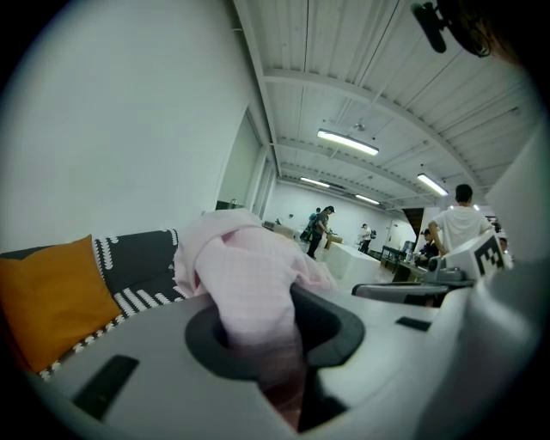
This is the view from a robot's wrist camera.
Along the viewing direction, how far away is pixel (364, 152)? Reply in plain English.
The depth is 8 feet.
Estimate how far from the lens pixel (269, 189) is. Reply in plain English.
Around 14 feet.
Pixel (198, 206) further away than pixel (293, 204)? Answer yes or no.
no
